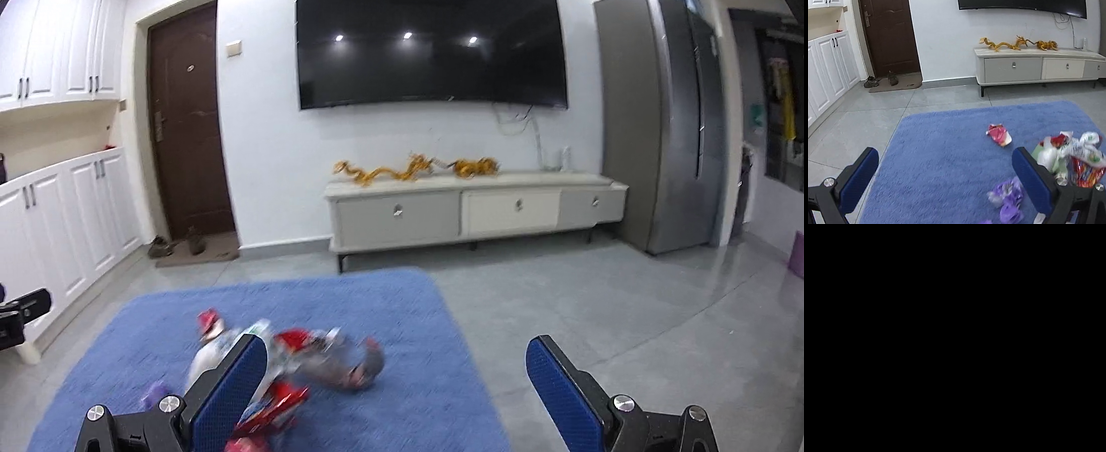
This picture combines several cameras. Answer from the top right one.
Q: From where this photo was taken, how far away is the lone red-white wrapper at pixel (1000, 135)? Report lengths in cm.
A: Roughly 33.5 cm from the viewpoint.
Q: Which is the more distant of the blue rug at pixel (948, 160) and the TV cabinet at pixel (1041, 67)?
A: The TV cabinet, it's more distant.
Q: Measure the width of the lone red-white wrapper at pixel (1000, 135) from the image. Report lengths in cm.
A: roughly 3.9 cm
